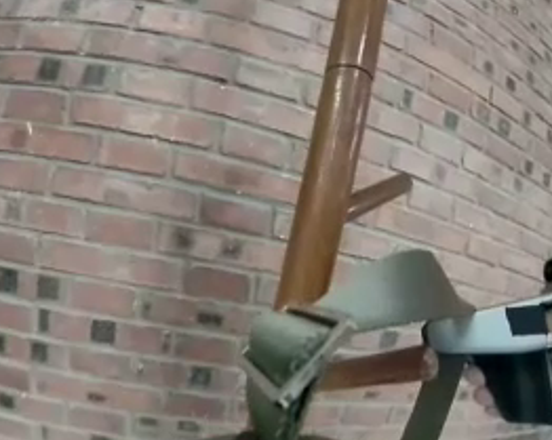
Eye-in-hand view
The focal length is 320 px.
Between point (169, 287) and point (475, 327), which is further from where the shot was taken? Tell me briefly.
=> Farther: point (169, 287)
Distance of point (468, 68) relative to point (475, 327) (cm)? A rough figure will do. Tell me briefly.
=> Around 68 centimetres.
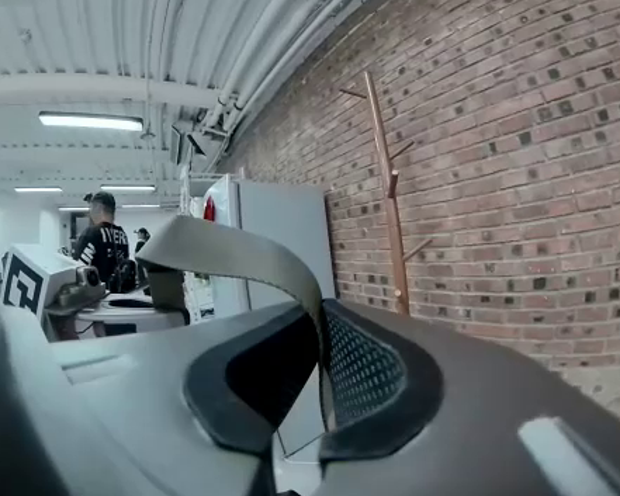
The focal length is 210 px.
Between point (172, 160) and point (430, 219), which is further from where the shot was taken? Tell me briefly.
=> Farther: point (172, 160)
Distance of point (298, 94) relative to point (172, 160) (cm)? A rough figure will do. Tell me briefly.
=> Around 279 centimetres.
